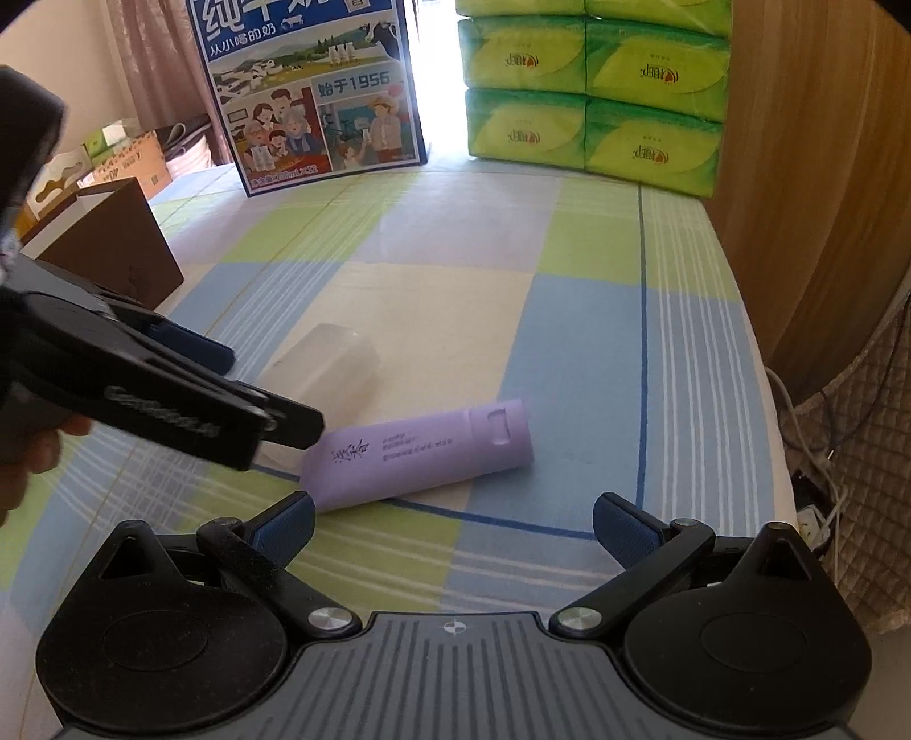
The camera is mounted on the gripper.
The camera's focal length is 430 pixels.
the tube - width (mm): 33
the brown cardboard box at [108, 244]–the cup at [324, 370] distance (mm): 259
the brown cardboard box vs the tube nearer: tube
